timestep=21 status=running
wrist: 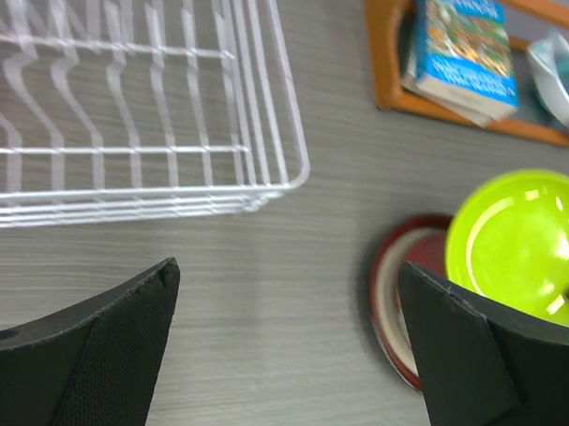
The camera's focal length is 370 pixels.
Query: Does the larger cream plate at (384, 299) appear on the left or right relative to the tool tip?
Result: right
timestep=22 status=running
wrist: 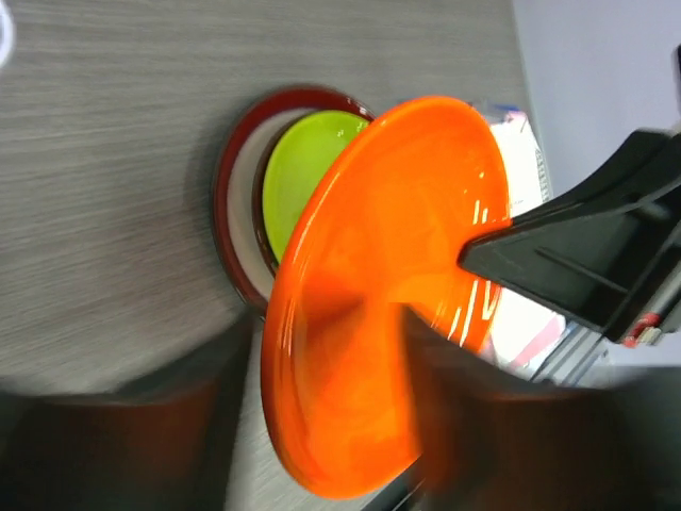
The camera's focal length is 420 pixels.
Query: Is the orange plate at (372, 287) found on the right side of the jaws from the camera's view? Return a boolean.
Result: true
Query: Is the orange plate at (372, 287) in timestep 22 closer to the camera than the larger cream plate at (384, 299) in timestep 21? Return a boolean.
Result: true
